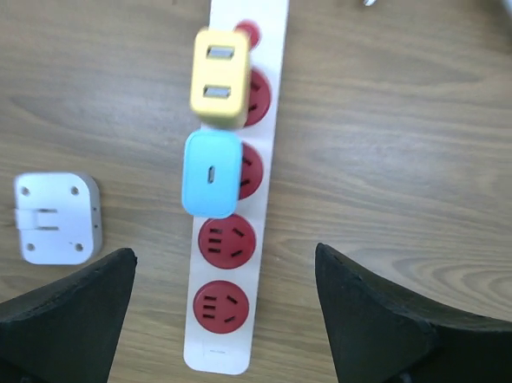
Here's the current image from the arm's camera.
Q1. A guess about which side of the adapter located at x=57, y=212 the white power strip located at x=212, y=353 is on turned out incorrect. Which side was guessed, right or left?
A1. left

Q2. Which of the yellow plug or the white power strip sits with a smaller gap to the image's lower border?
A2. the white power strip

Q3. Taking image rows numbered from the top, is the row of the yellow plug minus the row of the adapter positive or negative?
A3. negative

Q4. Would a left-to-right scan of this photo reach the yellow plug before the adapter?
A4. no

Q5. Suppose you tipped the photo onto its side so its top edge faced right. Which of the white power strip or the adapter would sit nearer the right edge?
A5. the adapter

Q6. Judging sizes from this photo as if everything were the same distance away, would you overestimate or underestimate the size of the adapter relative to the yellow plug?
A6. underestimate

